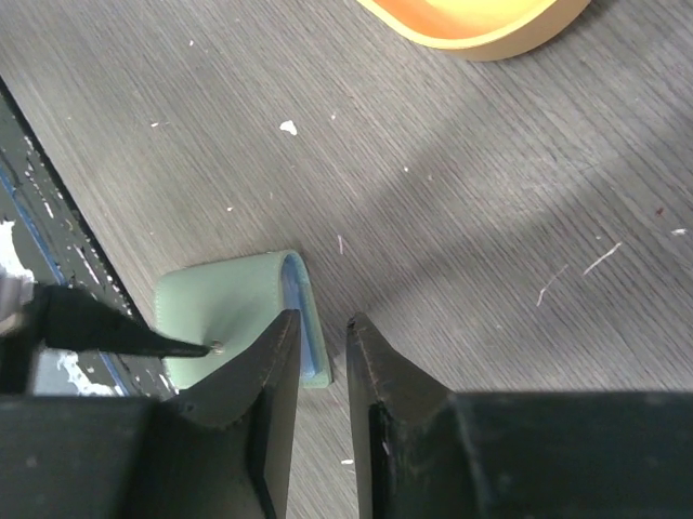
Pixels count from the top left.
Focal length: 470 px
Between the point at (x=352, y=116) and the point at (x=260, y=155), how far is it? In cm, please. A rough figure will do. about 6 centimeters
Find the depth of the point at (x=41, y=266). In cm, please. A rough figure will do. about 40 centimeters
Compute the depth of the point at (x=553, y=132) in camera coordinates. In cm, please. A rough figure will do. about 17 centimeters
depth of the point at (x=352, y=116)
In cm, please. A rough figure will do. about 22 centimeters
Work out how far the point at (x=572, y=292) is from the point at (x=628, y=324). In cm, please. A rough figure will do. about 2 centimeters
Ranking the point at (x=260, y=155) and the point at (x=572, y=292) by distance from the camera, which comes out farther? the point at (x=260, y=155)
What's the camera depth reading for the point at (x=628, y=324)? In cm, please. A rough figure will do. about 17 centimeters
What is the Euclidean distance between the point at (x=553, y=132) and the point at (x=493, y=230)? In cm, please. A rough figure will do. about 4 centimeters
